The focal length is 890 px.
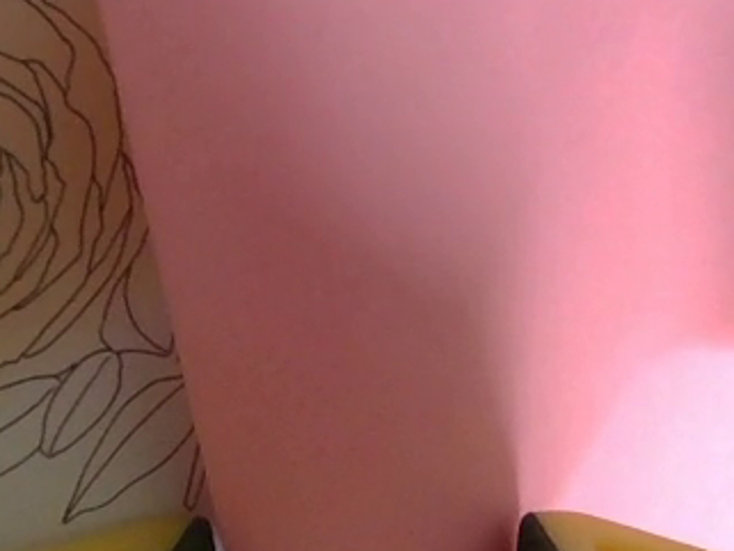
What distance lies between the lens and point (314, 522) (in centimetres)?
8.8

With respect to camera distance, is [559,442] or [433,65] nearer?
[433,65]

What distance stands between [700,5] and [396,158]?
0.045 m

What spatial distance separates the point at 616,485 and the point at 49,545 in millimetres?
66

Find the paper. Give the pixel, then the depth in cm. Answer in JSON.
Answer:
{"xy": [456, 136], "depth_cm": 8.6}

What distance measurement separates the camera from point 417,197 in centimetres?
8.5

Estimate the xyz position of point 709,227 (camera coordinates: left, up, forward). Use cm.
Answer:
(-4.2, 0.6, 11.0)

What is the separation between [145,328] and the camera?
3.35 inches

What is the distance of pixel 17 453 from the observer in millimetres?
82

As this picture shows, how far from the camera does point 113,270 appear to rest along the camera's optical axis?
8.2 centimetres

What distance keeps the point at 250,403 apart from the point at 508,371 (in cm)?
2.9

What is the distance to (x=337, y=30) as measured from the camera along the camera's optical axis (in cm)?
7.7

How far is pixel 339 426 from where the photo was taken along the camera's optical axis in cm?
8.6

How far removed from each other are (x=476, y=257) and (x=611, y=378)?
0.091ft

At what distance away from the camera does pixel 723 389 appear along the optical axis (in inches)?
4.69

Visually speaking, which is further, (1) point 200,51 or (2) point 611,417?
(2) point 611,417

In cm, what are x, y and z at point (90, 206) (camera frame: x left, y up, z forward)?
(2.5, 0.6, 7.9)
